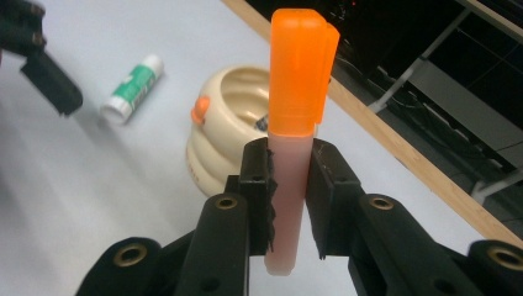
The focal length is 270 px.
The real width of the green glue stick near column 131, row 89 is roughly 1in.
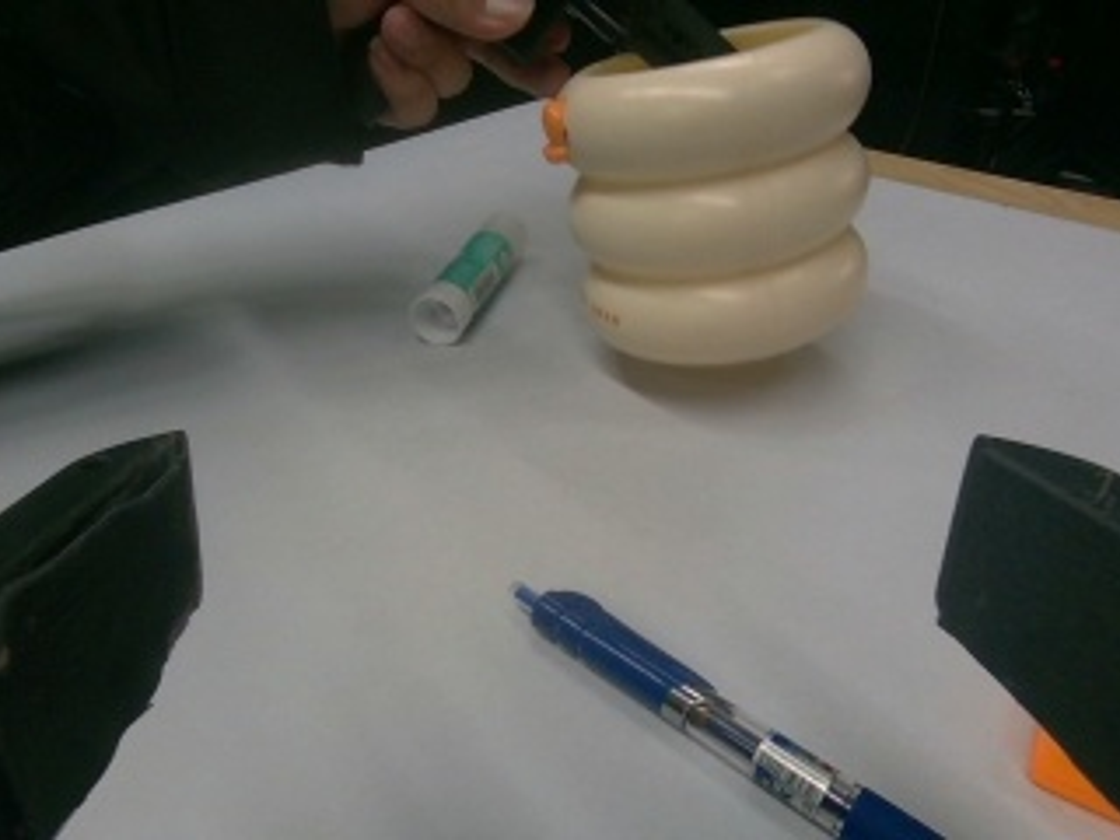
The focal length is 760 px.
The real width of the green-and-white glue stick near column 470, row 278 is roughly 1in.
